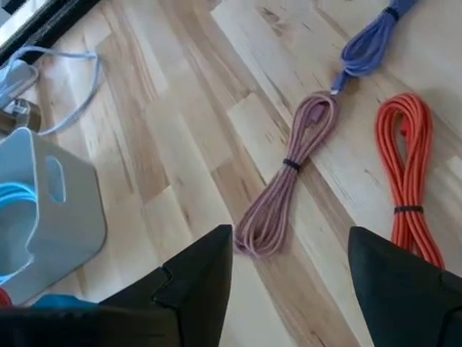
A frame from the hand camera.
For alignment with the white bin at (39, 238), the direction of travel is left.
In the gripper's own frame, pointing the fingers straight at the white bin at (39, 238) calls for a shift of 0.212 m left and 0.086 m down.
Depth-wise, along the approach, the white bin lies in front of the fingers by 0.163 m.
